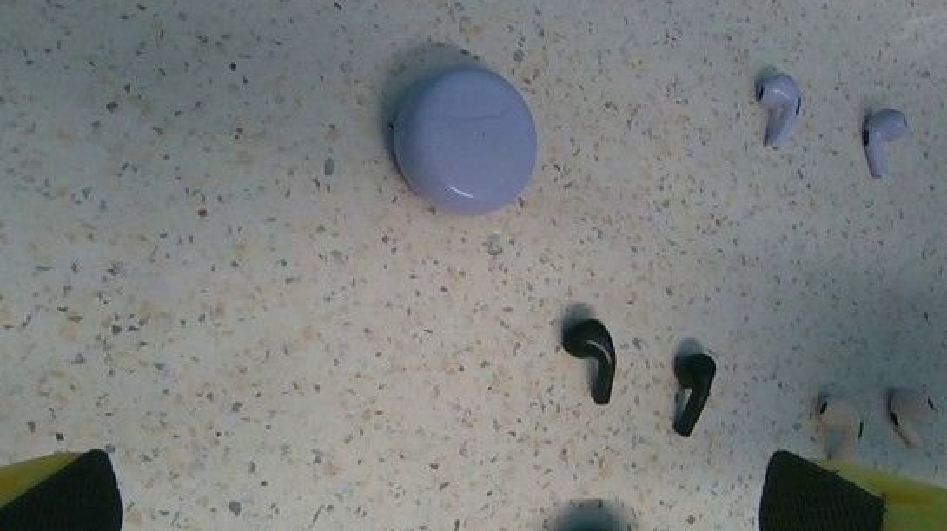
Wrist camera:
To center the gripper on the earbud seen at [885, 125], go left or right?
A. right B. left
A. right

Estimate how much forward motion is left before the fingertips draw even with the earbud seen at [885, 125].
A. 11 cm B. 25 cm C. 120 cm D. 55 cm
B. 25 cm

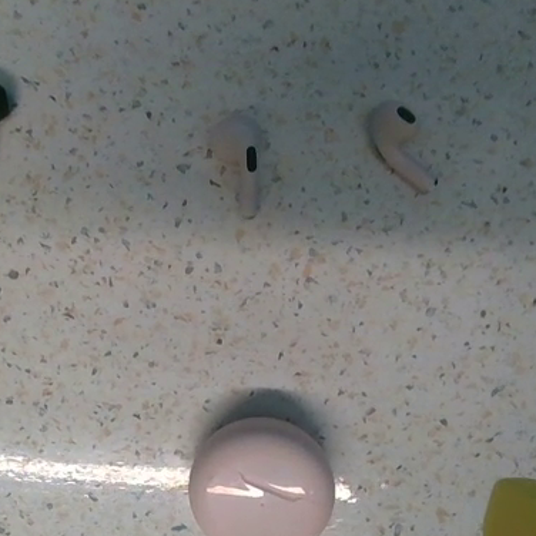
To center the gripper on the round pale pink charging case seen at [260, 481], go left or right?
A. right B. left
A. right

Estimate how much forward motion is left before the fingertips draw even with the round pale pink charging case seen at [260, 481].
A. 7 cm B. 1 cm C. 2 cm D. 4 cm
A. 7 cm

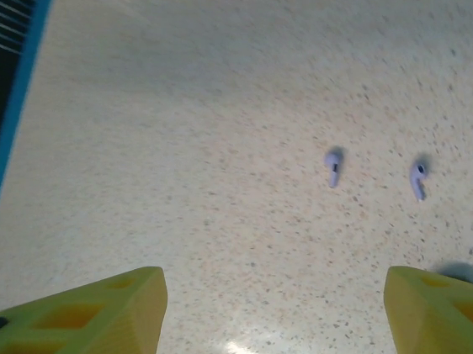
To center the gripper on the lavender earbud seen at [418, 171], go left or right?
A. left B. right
B. right

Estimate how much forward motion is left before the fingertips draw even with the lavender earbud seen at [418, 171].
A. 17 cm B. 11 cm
A. 17 cm

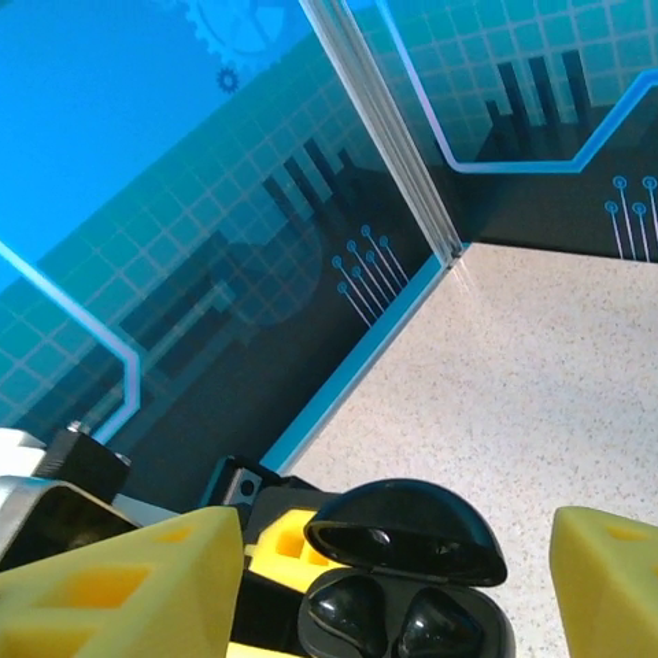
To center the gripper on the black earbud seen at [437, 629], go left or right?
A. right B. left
A. right

